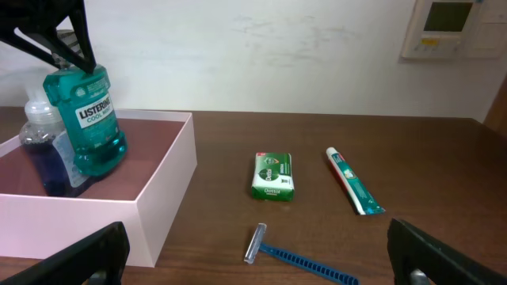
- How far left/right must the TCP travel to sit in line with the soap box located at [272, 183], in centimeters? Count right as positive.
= 2.7
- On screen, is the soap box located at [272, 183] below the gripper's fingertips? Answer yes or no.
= no
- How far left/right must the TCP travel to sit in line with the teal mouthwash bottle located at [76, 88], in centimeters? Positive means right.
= -19.4
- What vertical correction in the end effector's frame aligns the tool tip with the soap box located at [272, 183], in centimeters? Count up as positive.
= -12.4
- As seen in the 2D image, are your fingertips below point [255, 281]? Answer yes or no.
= no
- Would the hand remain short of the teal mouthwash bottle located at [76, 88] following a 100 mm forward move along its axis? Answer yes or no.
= yes
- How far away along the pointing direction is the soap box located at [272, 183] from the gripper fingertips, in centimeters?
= 22.1
